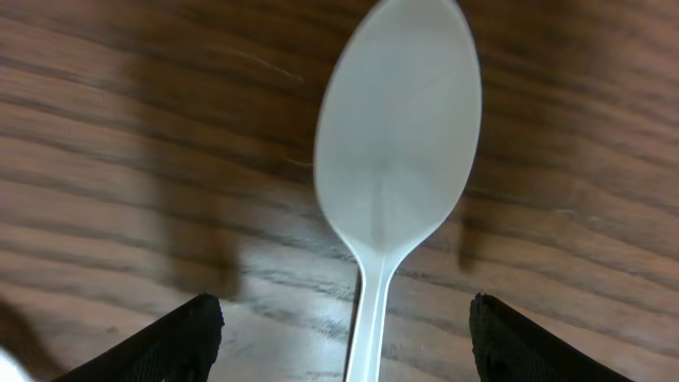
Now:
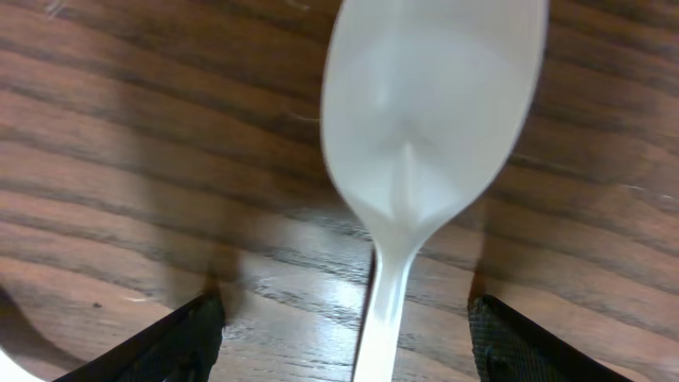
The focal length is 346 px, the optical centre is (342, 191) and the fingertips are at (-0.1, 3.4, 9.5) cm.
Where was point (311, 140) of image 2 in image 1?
[304, 181]
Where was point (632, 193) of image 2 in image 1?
[567, 216]
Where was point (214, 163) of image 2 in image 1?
[221, 201]
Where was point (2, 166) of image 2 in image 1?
[37, 208]
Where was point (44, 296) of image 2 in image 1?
[63, 324]
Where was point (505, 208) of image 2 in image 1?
[466, 232]
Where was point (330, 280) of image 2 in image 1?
[321, 298]
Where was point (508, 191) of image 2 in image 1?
[468, 218]
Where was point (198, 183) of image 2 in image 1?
[207, 217]
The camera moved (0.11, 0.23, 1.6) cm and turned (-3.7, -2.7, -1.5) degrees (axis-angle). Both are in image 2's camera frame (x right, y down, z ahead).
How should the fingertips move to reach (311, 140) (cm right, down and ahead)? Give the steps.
Match in image 1: (304, 181)
Lens distortion: small
Without the rotation = (304, 181) rotated by (3.7, 2.7, 1.5) degrees = (321, 158)
Parallax in y = 158 - 140 = 18 px
Pixels from centre = 158 - 191 = -33 px
Depth = (focal length * move down - pixels from centre * move ahead) / parallax = (346 * 0.23 - (-33) * 1.6) / 18 = (79.58 - (-52.8)) / 18 = 132.38 / 18 = 7.4 cm
Right of the camera = (x - centre x) * depth / focal length = (311 - 342) * 7.4 / 346 = -0.7 cm
Down from the camera = (y - centre y) * depth / focal length = (140 - 191) * 7.4 / 346 = -1.1 cm
Offset = (right, down, depth) - fingertips = (-0.7, -1.1, 7.4) - (-0.1, 3.4, 9.5) = (-0.6, -4.5, -2.1) cm
Between the fingers? no
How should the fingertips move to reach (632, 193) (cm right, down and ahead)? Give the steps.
Match in image 1: (567, 216)
Lens distortion: small
Without the rotation = (567, 216) rotated by (3.7, 2.7, 1.5) degrees = (590, 200)
Parallax in x = 590 - 632 = -42 px
Pixels from centre = 590 - 342 = 248 px
Depth = (focal length * move right - pixels from centre * move ahead) / parallax = (346 * 0.11 - 248 * 1.6) / (-42) = (38.06 - 396.8) / (-42) = -358.74 / (-42) = 8.5 cm
Right of the camera = (x - centre x) * depth / focal length = (632 - 342) * 8.5 / 346 = 7.1 cm
Down from the camera = (y - centre y) * depth / focal length = (193 - 191) * 8.5 / 346 = 0.0 cm
Offset = (right, down, depth) - fingertips = (7.1, 0.0, 8.5) - (-0.1, 3.4, 9.5) = (7.2, -3.4, -1.0) cm
Between the fingers? no
